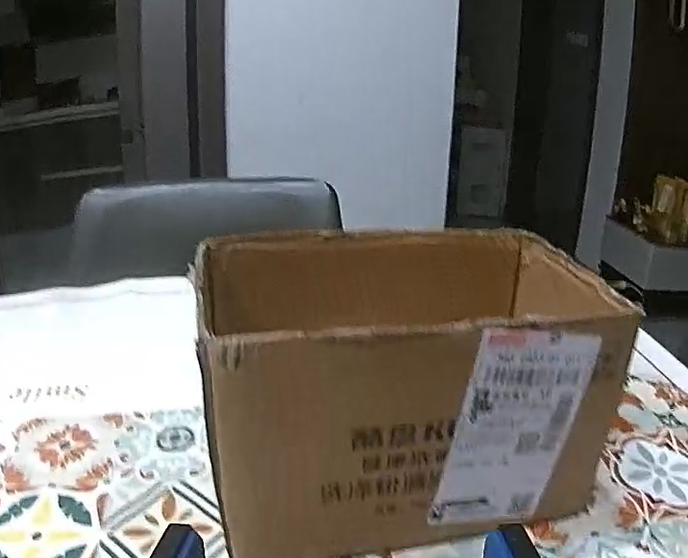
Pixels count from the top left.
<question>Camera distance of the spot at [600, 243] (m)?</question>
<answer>2.58 meters</answer>
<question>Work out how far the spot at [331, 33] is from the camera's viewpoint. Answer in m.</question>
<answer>1.40 meters</answer>
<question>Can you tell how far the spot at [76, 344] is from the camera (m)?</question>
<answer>0.56 meters</answer>
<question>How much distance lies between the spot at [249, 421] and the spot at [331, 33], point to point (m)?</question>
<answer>1.33 meters</answer>
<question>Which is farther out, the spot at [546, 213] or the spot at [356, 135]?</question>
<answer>The spot at [546, 213]</answer>
